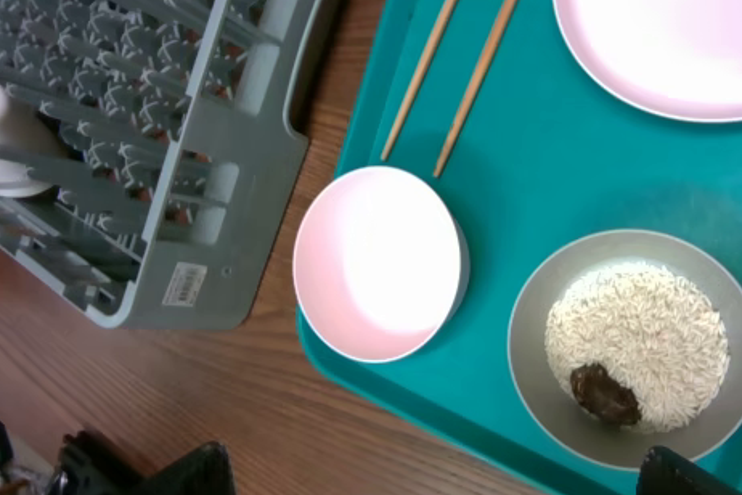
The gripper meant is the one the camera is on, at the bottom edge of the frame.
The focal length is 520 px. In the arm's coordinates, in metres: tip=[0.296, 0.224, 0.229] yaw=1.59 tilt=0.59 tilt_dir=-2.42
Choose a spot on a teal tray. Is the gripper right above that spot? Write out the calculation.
Teal tray: pixel (570, 166)
Where the gripper would land: (588, 349)
Offset right in the picture ≈ -0.012 m
Offset up in the picture ≈ 0.109 m
Picture right, in the arm's axes = (cos(yaw), sin(yaw)) = (cos(1.59), sin(1.59)) = (-0.019, 1.000)
Picture up, in the arm's axes = (-sin(yaw), cos(yaw)) = (-1.000, -0.019)
Move = offset right × picture right + offset up × picture up = -0.012 × (-0.019, 1.000) + 0.109 × (-1.000, -0.019) = (-0.109, -0.014) m
Target = tip + move = (0.296, 0.224) + (-0.109, -0.014) = (0.187, 0.210) m
Length of the move = √((-0.109)² + (-0.014)²) = 0.110 m
Lined up (within 0.02 m)? 0.110 ≥ 0.02, so no
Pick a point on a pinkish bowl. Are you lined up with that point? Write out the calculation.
Pinkish bowl: pixel (381, 253)
Where the gripper would land: (588, 349)
Offset right in the picture ≈ -0.138 m
Offset up in the picture ≈ 0.059 m
Picture right, in the arm's axes = (cos(yaw), sin(yaw)) = (cos(1.59), sin(1.59)) = (-0.019, 1.000)
Picture up, in the arm's axes = (-sin(yaw), cos(yaw)) = (-1.000, -0.019)
Move = offset right × picture right + offset up × picture up = -0.138 × (-0.019, 1.000) + 0.059 × (-1.000, -0.019) = (-0.056, -0.139) m
Target = tip + move = (0.296, 0.224) + (-0.056, -0.139) = (0.240, 0.085) m
Length of the move = √((-0.056)² + (-0.139)²) = 0.150 m
Lined up (within 0.02 m)? 0.150 ≥ 0.02, so no
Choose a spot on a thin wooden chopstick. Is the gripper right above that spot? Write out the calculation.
Thin wooden chopstick: pixel (498, 28)
Where the gripper would land: (588, 349)
Offset right in the picture ≈ -0.056 m
Offset up in the picture ≈ 0.201 m
Picture right, in the arm's axes = (cos(yaw), sin(yaw)) = (cos(1.59), sin(1.59)) = (-0.019, 1.000)
Picture up, in the arm's axes = (-sin(yaw), cos(yaw)) = (-1.000, -0.019)
Move = offset right × picture right + offset up × picture up = -0.056 × (-0.019, 1.000) + 0.201 × (-1.000, -0.019) = (-0.200, -0.060) m
Target = tip + move = (0.296, 0.224) + (-0.200, -0.060) = (0.096, 0.164) m
Length of the move = √((-0.200)² + (-0.060)²) = 0.209 m
Lined up (within 0.02 m)? 0.209 ≥ 0.02, so no
